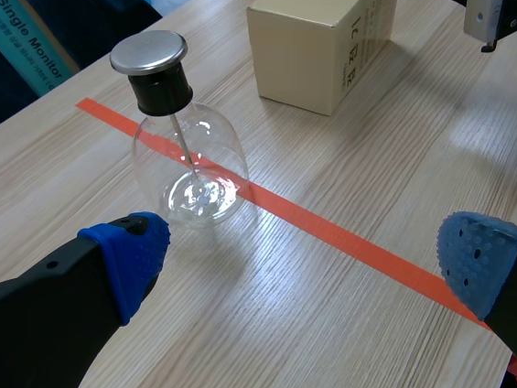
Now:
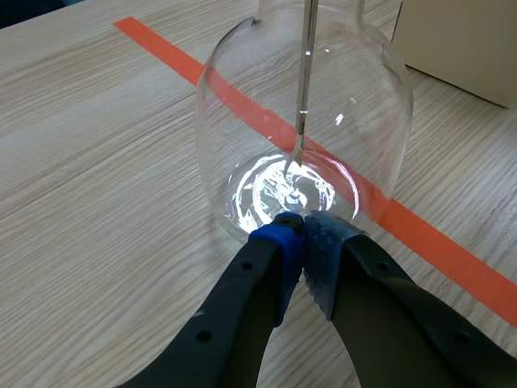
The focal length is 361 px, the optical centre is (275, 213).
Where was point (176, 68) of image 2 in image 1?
[123, 130]
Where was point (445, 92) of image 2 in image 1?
[293, 112]
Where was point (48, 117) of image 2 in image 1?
[49, 179]
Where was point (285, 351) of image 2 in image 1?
[204, 274]
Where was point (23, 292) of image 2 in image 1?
hidden
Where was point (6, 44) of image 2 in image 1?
[7, 135]
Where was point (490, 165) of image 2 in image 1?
[316, 153]
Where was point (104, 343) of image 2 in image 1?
hidden
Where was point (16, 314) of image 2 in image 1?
hidden
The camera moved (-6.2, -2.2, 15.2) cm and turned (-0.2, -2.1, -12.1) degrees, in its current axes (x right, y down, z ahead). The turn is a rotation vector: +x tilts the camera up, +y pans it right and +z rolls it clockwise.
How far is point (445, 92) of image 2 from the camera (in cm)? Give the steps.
Same point in image 1: (293, 112)
Lens distortion: small
With the camera's turn undone = (293, 112) rotated by (0.2, 2.1, 12.1) degrees = (327, 118)
Parallax in x = 327 - 445 = -118 px
Pixels from centre = 327 - 275 = 52 px
Depth = (focal length * move right - pixels from centre * move ahead) / parallax = (361 * (-6.2) - 52 * 15.2) / (-118) = (-2238.2 - 790.4) / (-118) = -3028.6 / (-118) = 25.7 cm
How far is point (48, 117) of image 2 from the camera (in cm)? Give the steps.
Same point in image 1: (49, 179)
Lens distortion: small
With the camera's turn undone = (49, 179) rotated by (0.2, 2.1, 12.1) degrees = (79, 134)
Parallax in x = 79 - 48 = 31 px
Pixels from centre = 79 - 275 = -196 px
Depth = (focal length * move right - pixels from centre * move ahead) / parallax = (361 * (-6.2) - (-196) * 15.2) / 31 = (-2238.2 - (-2979.2)) / 31 = 741 / 31 = 23.9 cm
